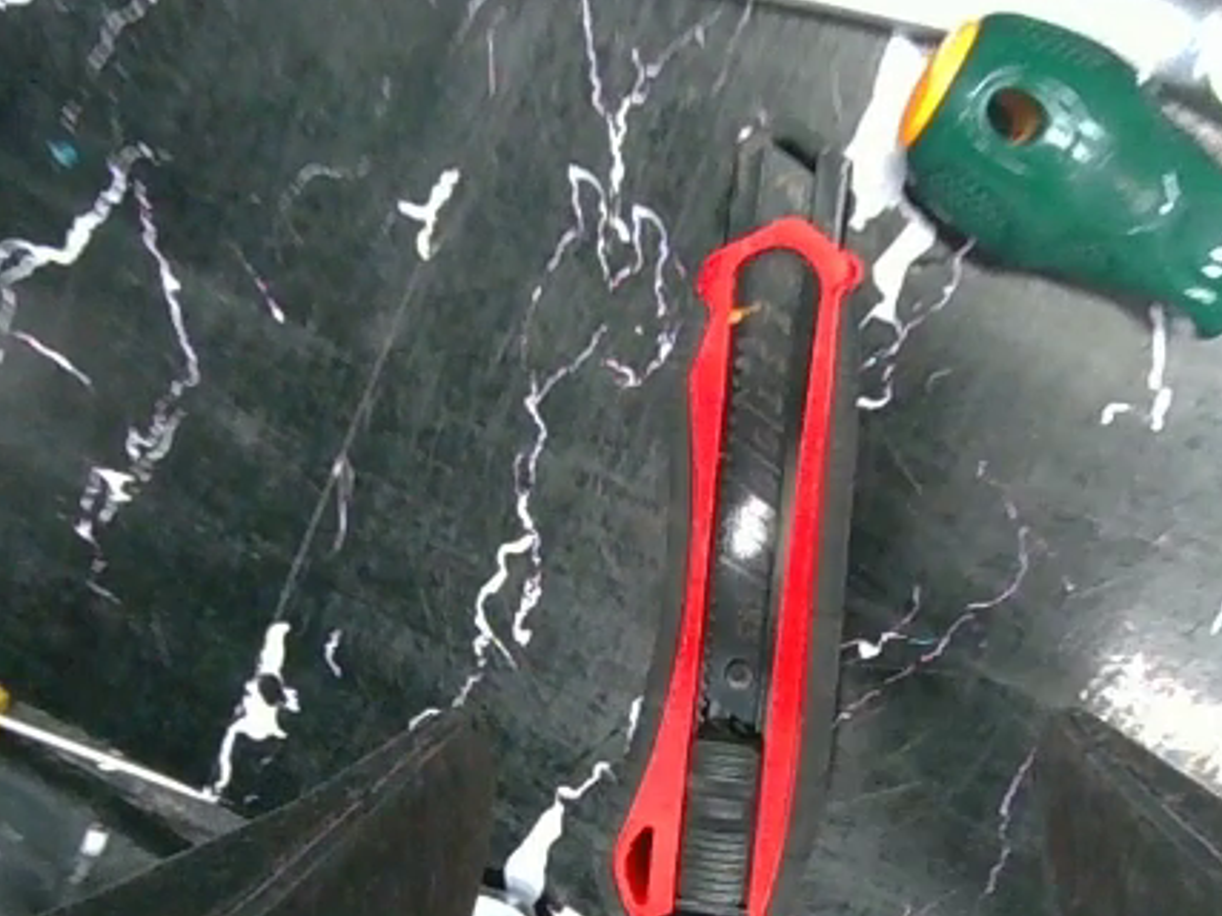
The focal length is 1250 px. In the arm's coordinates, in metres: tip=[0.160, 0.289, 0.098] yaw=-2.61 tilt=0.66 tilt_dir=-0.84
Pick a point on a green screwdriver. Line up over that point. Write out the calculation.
Green screwdriver: pixel (1063, 176)
Spot straight below the gripper: (819, 597)
Gap right in the image ≈ 0.036 m
Gap up in the image ≈ 0.068 m
Image right, in the arm's axes = (cos(yaw), sin(yaw)) = (cos(-2.61), sin(-2.61)) = (-0.862, -0.507)
Image up, in the arm's axes = (-sin(yaw), cos(yaw)) = (0.507, -0.862)
Move = gap right · image right + gap up · image up = 0.036 · (-0.862, -0.507) + 0.068 · (0.507, -0.862) = (0.003, -0.077) m
Target = tip + move = (0.160, 0.289) + (0.003, -0.077) = (0.163, 0.212) m
Distance to move = √(0.003² + (-0.077)²) = 0.077 m
Lined up before the move (within 0.02 m)? 0.077 ≥ 0.02, so no
